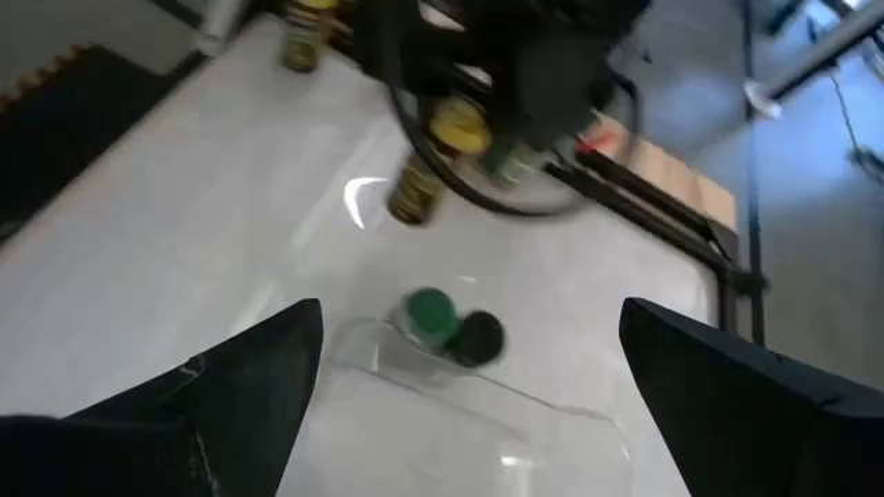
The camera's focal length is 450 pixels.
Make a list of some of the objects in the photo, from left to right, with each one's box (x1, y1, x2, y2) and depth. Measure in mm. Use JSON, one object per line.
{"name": "clear plastic container", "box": [280, 322, 631, 497], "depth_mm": 408}
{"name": "yellow-lidded jar", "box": [282, 0, 337, 73], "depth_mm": 474}
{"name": "wooden board", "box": [586, 116, 738, 232], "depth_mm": 719}

